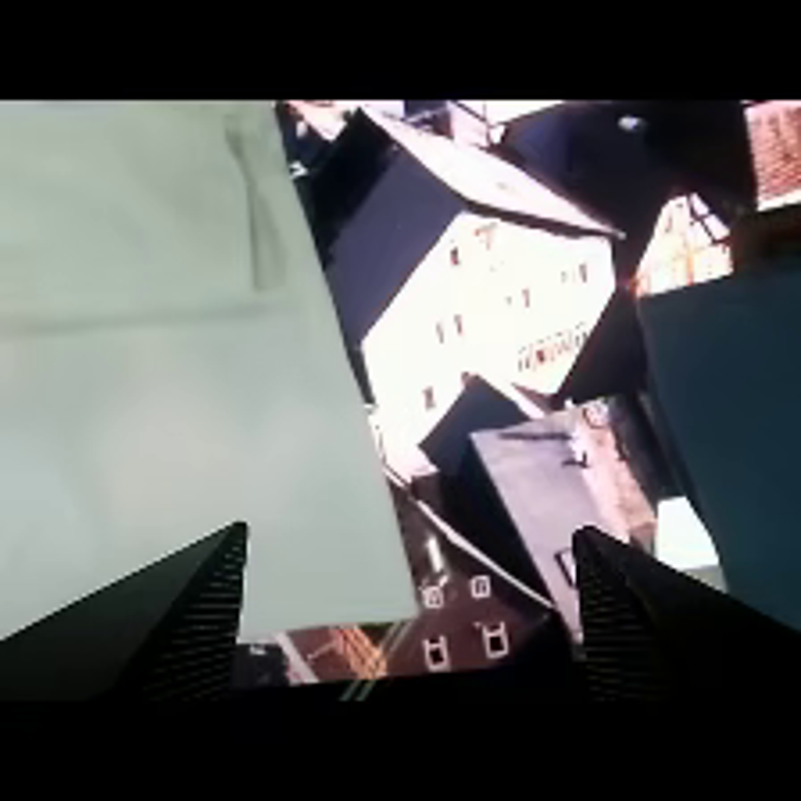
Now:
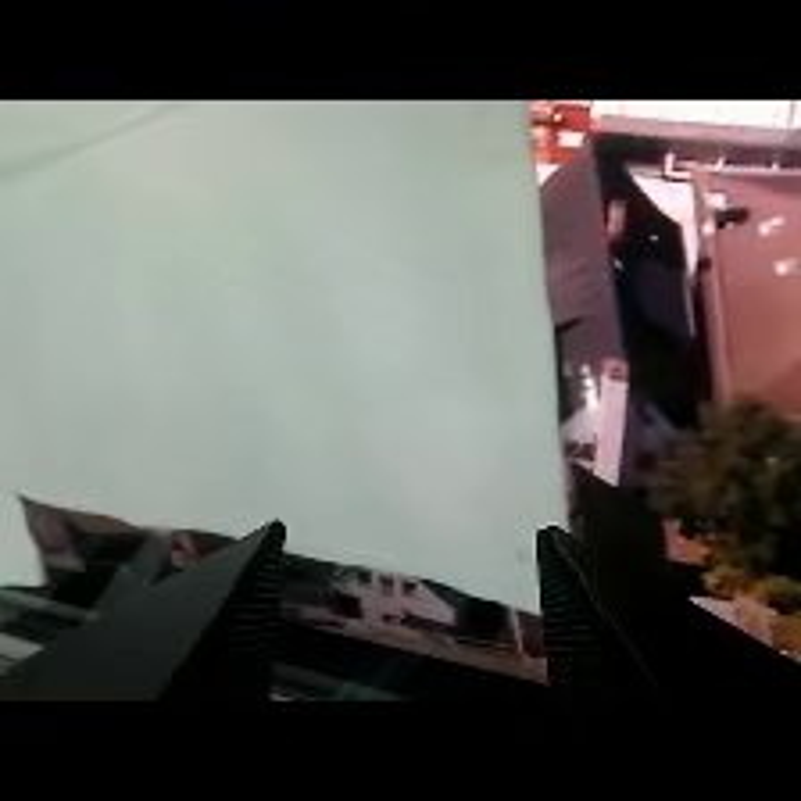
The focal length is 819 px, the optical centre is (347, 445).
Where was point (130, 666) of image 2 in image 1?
on the gripper
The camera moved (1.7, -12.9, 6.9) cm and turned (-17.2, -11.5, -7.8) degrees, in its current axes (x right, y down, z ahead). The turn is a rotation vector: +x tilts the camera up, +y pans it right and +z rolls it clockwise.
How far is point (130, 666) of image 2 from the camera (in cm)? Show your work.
Match in image 1: it moves with the camera, so can't triangulate
Estimated depth ≈ 12.5 cm
